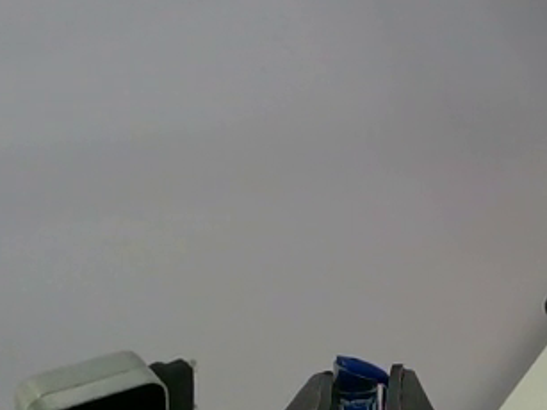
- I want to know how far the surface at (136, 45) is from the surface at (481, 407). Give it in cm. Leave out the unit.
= 47.6
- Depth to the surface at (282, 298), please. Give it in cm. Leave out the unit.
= 66.8
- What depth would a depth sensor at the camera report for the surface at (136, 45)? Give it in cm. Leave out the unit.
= 64.5
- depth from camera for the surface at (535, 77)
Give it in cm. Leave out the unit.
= 68.6
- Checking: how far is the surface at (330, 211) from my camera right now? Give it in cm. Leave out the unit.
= 67.0
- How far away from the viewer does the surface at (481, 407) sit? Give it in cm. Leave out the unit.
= 69.2
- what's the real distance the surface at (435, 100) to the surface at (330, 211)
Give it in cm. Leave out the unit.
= 14.7
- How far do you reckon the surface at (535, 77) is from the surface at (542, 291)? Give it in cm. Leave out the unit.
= 21.6
